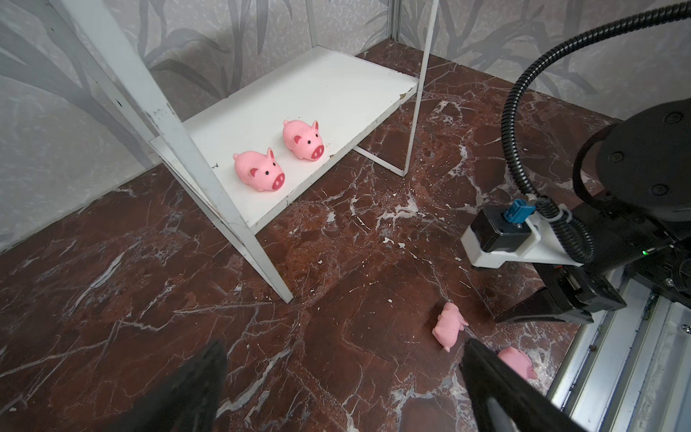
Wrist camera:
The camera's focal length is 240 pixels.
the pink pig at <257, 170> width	4 centimeters
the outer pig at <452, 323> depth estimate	28 centimeters
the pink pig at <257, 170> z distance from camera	22 centimeters
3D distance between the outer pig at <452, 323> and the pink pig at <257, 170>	26 centimeters
